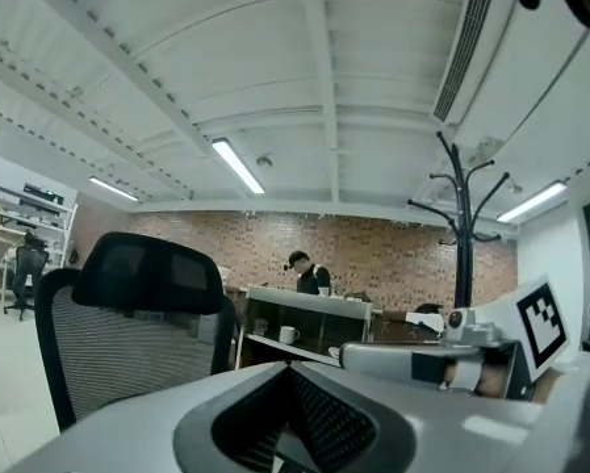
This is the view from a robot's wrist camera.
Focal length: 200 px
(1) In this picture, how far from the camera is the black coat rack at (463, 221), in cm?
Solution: Approximately 56.8 centimeters.
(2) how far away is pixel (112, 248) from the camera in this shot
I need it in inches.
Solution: Roughly 12.8 inches from the viewpoint.
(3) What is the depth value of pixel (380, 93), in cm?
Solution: It's about 160.1 centimeters away.
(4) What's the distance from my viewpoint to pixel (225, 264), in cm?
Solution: 349.6 centimeters, roughly.
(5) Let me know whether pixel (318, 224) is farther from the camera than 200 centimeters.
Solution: yes
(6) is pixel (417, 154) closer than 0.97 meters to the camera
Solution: no
